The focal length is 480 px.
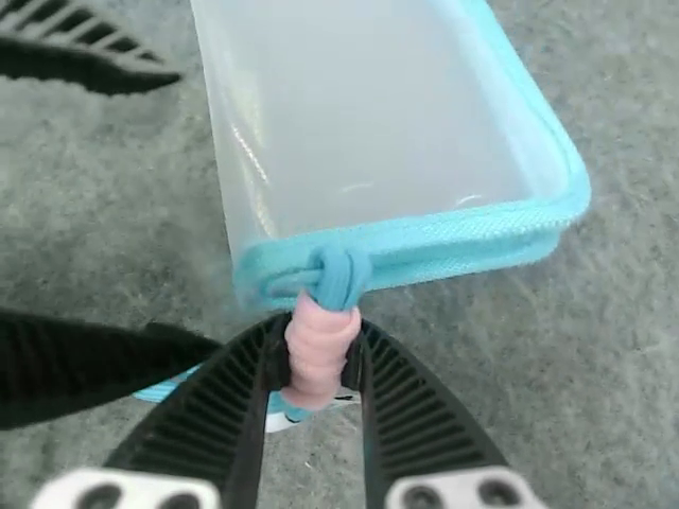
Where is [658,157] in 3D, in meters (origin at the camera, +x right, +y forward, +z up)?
(0.167, 0.259, 0.053)

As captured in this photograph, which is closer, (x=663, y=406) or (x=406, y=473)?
(x=406, y=473)

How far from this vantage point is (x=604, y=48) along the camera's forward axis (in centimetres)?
26.6

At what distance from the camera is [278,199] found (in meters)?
0.216

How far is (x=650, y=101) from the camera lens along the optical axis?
10.40 inches

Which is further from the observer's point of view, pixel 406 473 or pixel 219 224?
pixel 219 224

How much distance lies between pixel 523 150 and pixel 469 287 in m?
0.070

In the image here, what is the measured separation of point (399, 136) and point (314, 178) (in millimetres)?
45

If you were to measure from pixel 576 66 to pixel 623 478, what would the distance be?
215 millimetres

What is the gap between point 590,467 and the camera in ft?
0.762

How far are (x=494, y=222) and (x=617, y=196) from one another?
4.88 inches

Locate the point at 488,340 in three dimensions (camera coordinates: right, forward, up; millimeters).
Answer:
(68, 235, -42)

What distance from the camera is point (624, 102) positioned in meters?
0.262

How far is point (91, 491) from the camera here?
7.0 centimetres

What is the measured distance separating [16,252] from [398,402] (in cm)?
19.8

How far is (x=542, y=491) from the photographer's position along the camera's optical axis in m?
0.228

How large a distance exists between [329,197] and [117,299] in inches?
4.16

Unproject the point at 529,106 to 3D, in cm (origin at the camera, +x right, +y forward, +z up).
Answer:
(8.2, 21.9, 6.8)

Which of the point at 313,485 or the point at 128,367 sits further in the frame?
the point at 313,485

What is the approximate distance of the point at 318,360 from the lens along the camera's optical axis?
117 millimetres

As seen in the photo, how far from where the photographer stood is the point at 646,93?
26.5cm
